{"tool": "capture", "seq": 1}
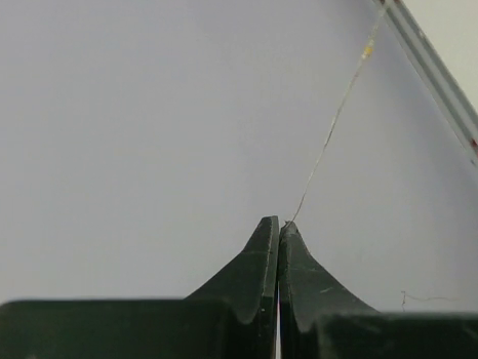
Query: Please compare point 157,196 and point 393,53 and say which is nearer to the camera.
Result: point 157,196
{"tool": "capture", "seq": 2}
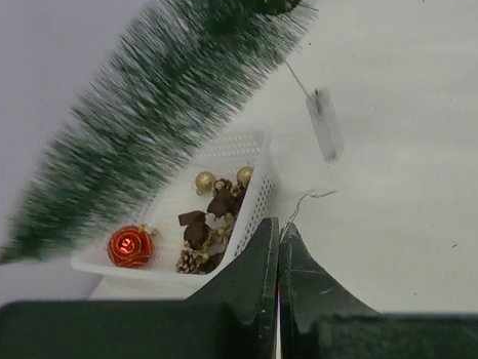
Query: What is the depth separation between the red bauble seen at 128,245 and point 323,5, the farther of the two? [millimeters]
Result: 208 mm
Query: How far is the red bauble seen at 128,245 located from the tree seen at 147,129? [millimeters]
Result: 416 mm
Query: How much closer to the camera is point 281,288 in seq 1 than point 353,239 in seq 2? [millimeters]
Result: 454 mm
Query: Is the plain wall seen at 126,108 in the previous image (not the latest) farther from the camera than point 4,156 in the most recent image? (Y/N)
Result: N
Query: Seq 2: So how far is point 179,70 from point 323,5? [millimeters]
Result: 695 mm
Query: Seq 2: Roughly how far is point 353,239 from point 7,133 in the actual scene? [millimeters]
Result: 558 mm
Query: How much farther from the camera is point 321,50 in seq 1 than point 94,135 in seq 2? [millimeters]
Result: 219 mm
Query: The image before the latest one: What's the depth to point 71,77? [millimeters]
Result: 420 mm
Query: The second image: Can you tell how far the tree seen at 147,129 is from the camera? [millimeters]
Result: 337 mm
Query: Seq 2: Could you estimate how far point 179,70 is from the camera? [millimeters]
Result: 345 mm
